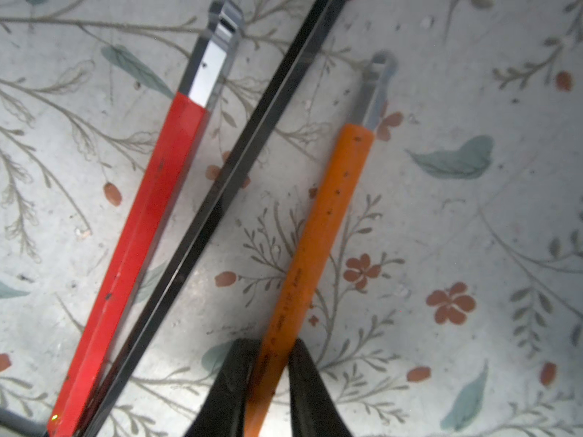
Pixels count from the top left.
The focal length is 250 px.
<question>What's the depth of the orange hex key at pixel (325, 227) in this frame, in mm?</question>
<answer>82 millimetres</answer>
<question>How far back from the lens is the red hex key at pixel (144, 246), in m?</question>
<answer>0.080 metres</answer>
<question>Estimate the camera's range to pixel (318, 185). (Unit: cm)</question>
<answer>8.7 centimetres</answer>
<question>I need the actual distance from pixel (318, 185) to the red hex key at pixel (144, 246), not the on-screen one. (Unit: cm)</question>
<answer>6.3 centimetres</answer>
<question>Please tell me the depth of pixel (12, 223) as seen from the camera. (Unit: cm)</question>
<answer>8.1 centimetres</answer>
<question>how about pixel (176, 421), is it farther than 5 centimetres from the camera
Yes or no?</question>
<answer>Yes</answer>
